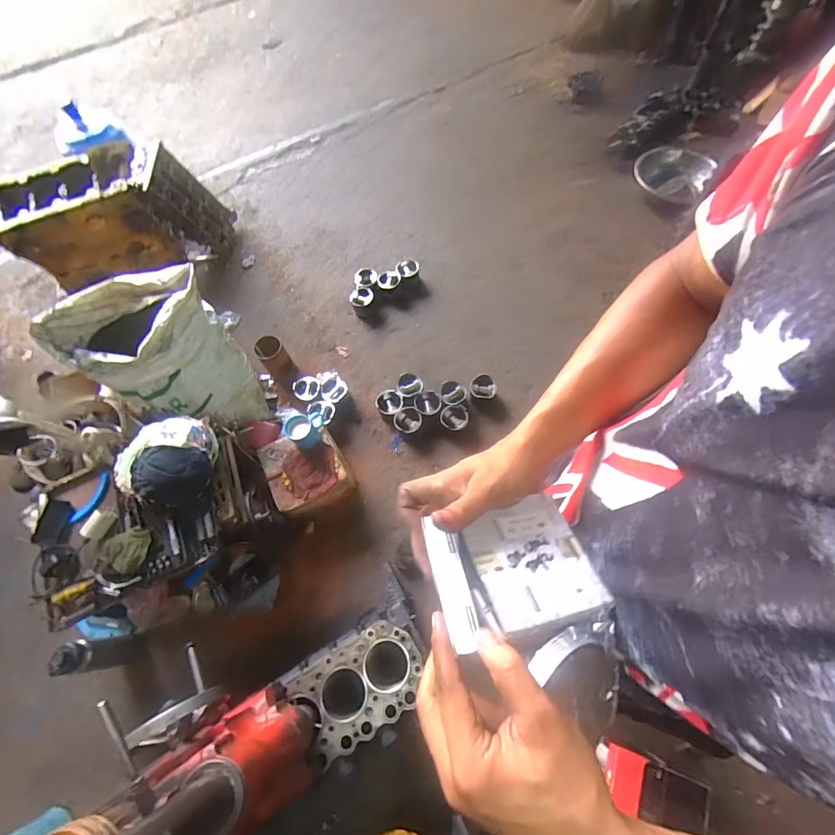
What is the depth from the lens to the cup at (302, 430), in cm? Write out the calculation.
Opposite edges: (282, 428), (322, 428)
Real span across the line of sight ~ 11.9 cm
Span in pixels = 322 - 282 = 40 px
Focal length ~ 400 px
Distance = focal length * real span / span in pixels = 400 * 11.9 / 40 = 119.0 cm
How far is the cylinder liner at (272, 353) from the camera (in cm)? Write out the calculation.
Opposite edges: (261, 336), (285, 374)
Real span across the line of sight ~ 16.7 cm
Span in pixels = sqrt((285 - 261)**2 + (374 - 336)**2) = 45 px
Distance = focal length * real span / span in pixels = 400 * 16.7 / 45 = 148.4 cm
